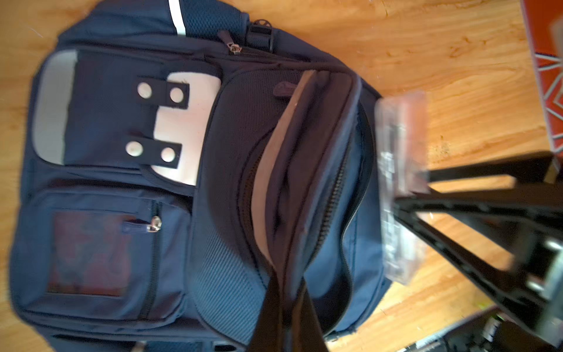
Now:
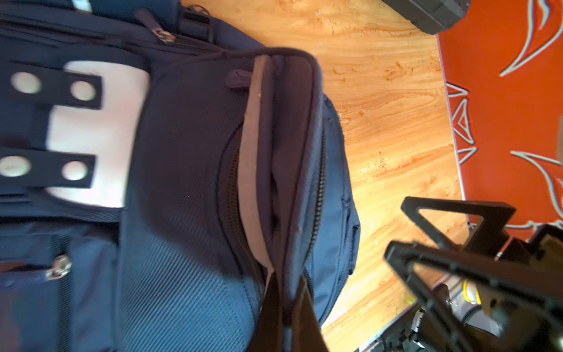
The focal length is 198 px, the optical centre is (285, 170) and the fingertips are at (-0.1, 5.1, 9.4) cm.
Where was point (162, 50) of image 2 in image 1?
[231, 59]
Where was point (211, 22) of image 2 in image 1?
[272, 32]
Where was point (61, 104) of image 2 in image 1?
[163, 105]
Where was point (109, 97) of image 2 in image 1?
[192, 99]
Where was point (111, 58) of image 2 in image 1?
[196, 69]
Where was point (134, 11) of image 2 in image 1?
[217, 32]
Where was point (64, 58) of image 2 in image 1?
[167, 71]
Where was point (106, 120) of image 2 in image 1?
[189, 117]
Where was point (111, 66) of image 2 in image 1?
[196, 75]
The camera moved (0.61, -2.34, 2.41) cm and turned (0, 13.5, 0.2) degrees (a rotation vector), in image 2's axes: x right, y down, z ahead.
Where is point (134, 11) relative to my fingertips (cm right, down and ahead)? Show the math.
Same point in image 1: (217, 32)
Lens distortion: small, but non-square pixels can throw off triangulation
Depth by eye ≈ 18.0 cm
Right of the camera ≈ -13.8 cm
Down from the camera ≈ -13.5 cm
Offset = (right, down, depth) − fingertips = (-13.8, -13.5, 18.0) − (-0.1, 5.1, 9.4) = (-13.7, -18.6, 8.6) cm
If I closed now, would that point be between the fingertips? no
